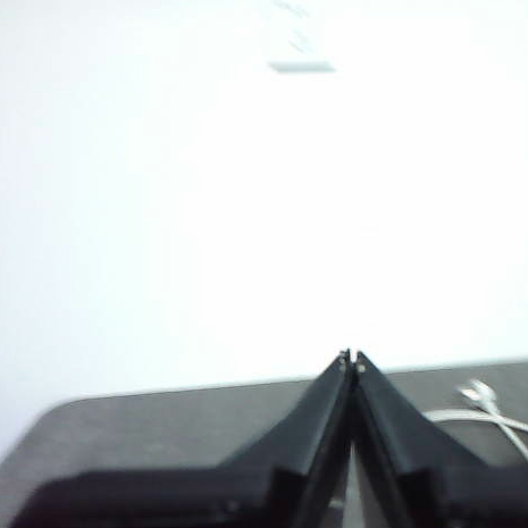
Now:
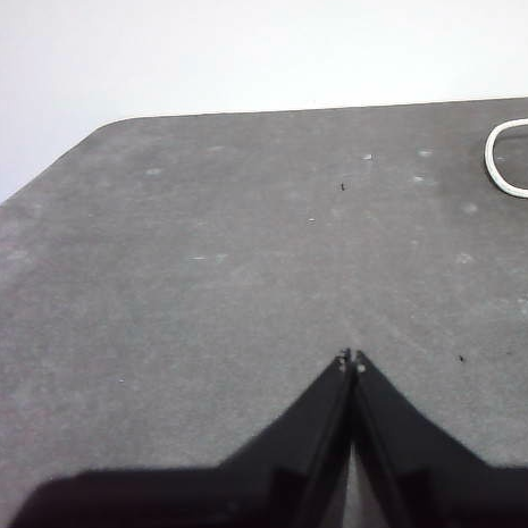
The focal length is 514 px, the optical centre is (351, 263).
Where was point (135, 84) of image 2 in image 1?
[82, 372]
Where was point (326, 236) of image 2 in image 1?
out of view
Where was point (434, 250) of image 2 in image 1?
out of view
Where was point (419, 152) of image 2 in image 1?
hidden
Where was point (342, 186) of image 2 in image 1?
hidden
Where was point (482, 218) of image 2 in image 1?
out of view
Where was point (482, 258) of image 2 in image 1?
out of view
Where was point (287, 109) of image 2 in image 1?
[226, 385]
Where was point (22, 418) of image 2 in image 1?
out of view
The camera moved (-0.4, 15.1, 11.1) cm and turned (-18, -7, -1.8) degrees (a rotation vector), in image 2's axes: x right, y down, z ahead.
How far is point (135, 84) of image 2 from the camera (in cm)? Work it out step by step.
Same point in image 1: (82, 372)
Lens distortion: small
With the camera's turn undone = (82, 372) rotated by (18, 7, 1.8) degrees = (160, 200)
Parallax in y = 200 − 84 = 116 px
Pixels from centre = 200 − 263 = -63 px
Depth = (focal length × move down − pixels from centre × move ahead) ÷ parallax = (514 × 15.1 − (-63) × 11.1) ÷ 116 = (7761.4 − (-699.3)) ÷ 116 = 8460.7 ÷ 116 = 72.9 cm
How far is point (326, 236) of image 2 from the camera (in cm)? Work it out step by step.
Same point in image 1: out of view, so can't triangulate
Depth by eye ≈ 43.8 cm
